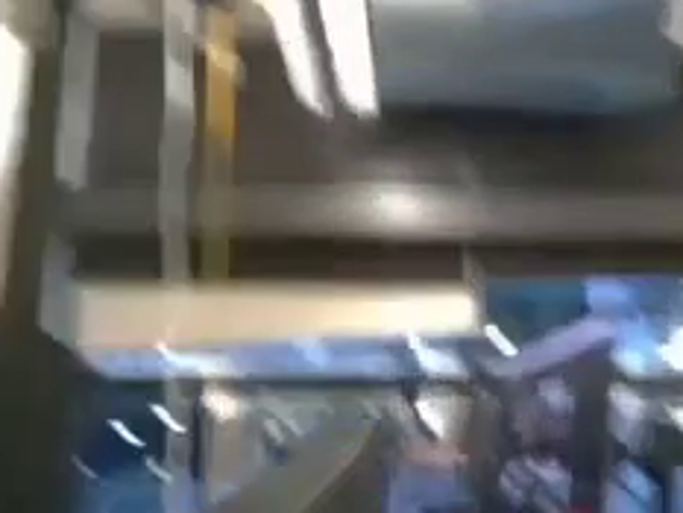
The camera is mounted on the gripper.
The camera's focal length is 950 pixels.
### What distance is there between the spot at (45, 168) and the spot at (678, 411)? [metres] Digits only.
2.57

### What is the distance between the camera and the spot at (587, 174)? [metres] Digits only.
3.88

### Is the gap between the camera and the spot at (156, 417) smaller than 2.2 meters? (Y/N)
N

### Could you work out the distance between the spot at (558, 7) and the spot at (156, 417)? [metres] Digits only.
2.20

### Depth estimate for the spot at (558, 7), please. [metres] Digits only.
3.30

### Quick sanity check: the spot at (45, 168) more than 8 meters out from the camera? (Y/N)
N

